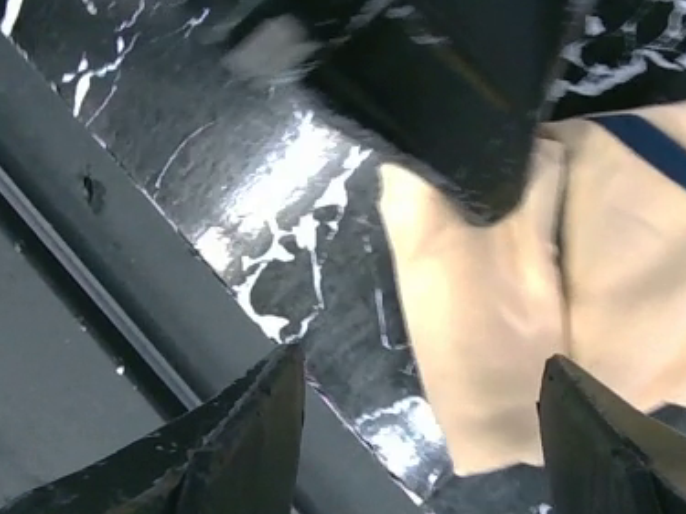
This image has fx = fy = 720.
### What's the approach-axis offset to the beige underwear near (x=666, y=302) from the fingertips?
The beige underwear near (x=666, y=302): 2.8 cm.

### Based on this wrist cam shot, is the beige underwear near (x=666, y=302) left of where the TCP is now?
No

